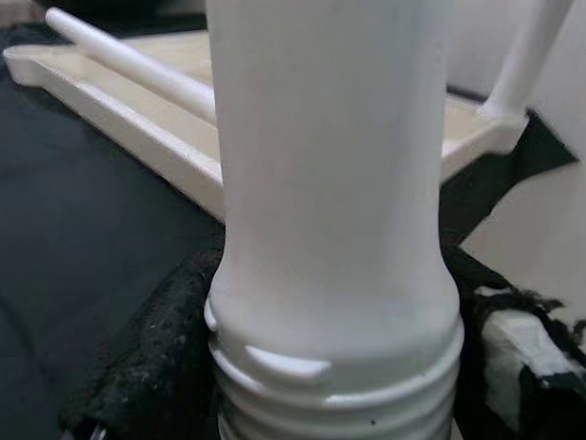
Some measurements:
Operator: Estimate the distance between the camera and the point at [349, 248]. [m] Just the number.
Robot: 0.056
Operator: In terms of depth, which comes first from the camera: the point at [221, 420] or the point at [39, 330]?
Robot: point at [221, 420]
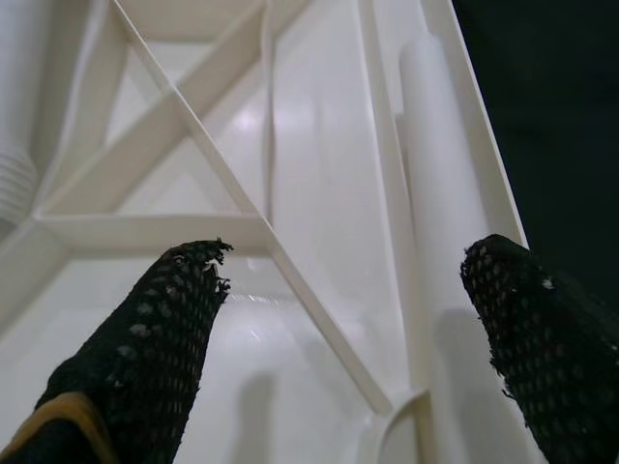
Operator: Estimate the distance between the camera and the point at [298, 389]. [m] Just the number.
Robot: 0.165
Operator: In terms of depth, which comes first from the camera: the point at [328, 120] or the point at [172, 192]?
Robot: point at [172, 192]
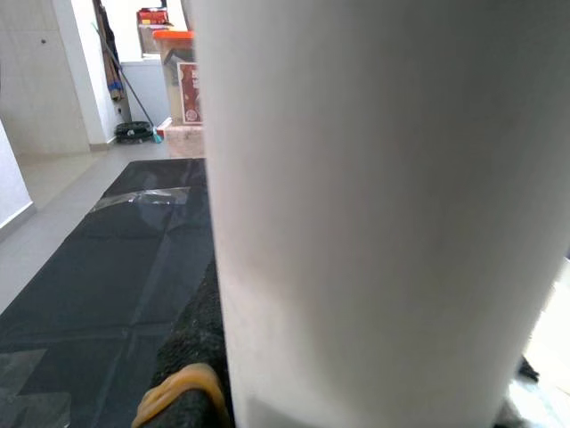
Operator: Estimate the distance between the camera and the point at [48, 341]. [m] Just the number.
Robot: 0.354
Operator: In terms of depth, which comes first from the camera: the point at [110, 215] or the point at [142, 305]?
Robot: point at [142, 305]
